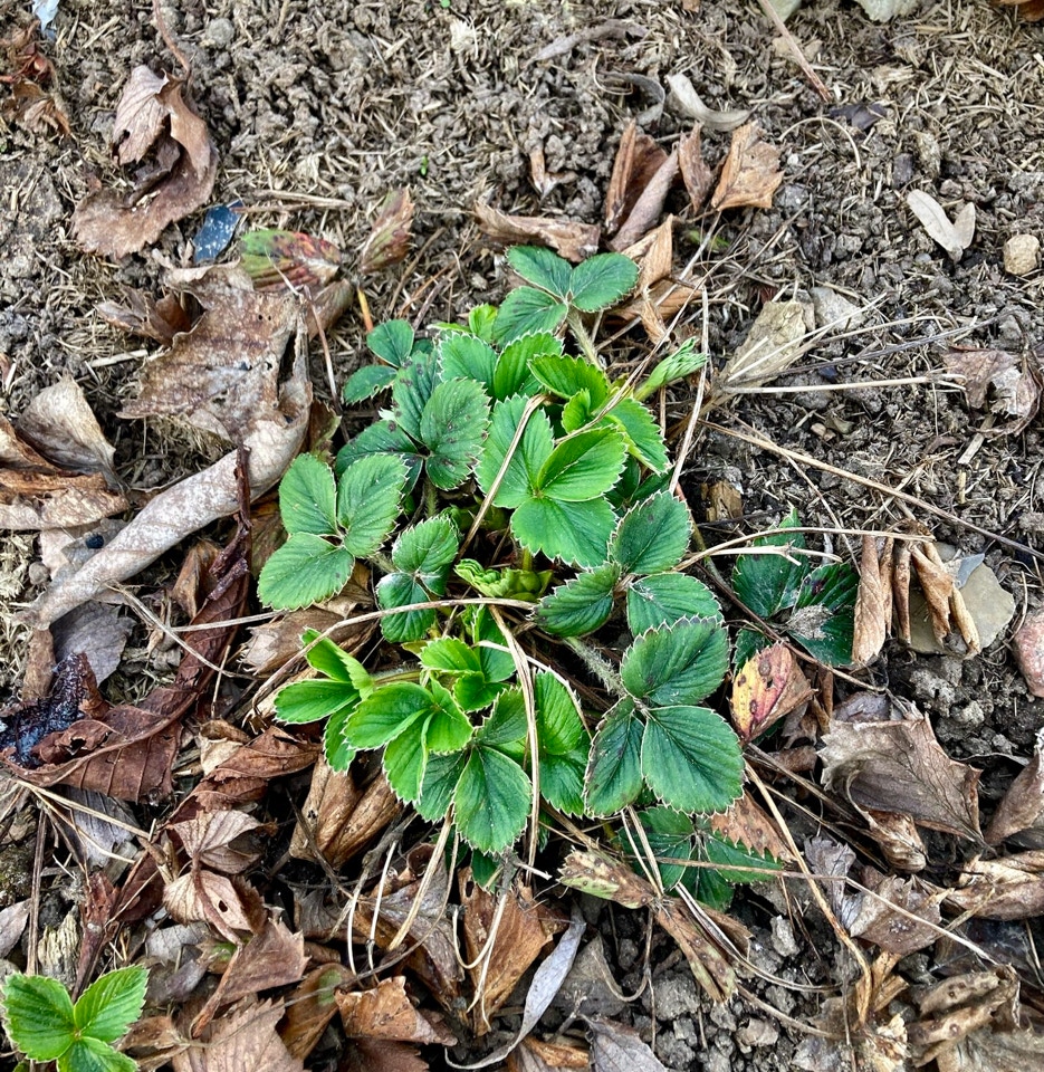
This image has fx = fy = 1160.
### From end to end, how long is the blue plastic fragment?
33 millimetres.

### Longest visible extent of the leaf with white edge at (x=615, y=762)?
38 millimetres.

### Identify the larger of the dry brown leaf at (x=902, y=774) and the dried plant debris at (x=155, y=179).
The dried plant debris.

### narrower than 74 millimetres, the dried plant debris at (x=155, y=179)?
Yes.

